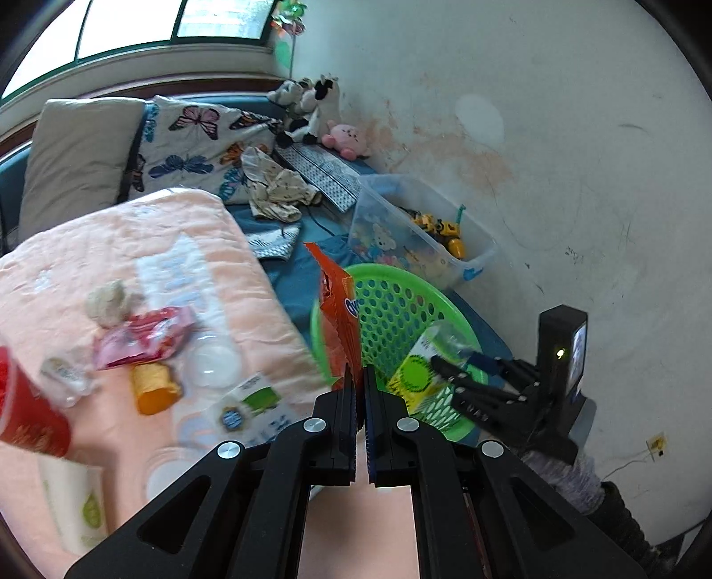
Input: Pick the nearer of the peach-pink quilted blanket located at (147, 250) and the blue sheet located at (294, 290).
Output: The peach-pink quilted blanket
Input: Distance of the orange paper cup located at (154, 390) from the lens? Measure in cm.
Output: 18.1 cm
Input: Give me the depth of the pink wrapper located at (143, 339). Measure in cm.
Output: 20.4 cm
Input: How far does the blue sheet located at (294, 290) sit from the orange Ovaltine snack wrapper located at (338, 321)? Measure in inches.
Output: 25.4 in
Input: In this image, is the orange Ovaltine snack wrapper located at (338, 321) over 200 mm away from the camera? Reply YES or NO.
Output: NO
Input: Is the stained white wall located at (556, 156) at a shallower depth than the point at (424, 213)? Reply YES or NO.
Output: YES
